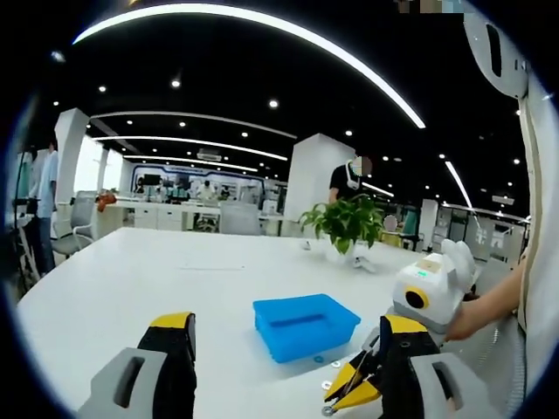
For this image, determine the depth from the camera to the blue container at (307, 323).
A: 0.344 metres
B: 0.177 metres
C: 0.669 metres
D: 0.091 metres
A
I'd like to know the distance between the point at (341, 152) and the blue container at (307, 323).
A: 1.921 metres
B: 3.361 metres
B
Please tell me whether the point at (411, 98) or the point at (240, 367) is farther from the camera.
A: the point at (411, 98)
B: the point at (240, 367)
A
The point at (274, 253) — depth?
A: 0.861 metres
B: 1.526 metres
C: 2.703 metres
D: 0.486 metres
A
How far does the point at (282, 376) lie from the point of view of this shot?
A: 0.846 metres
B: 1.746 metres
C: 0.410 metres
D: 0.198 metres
D
